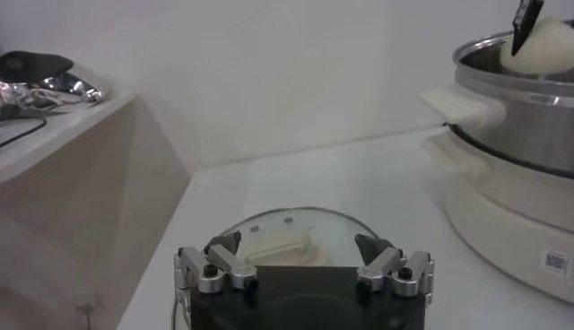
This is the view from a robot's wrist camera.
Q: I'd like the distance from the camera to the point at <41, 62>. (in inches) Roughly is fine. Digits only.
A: 21
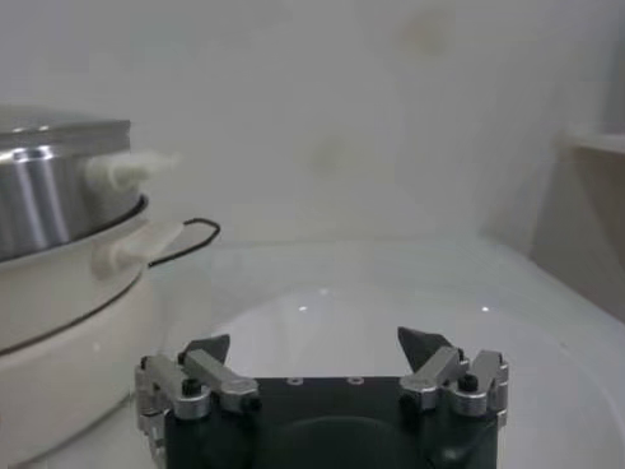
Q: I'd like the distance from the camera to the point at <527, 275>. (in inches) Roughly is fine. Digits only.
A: 22
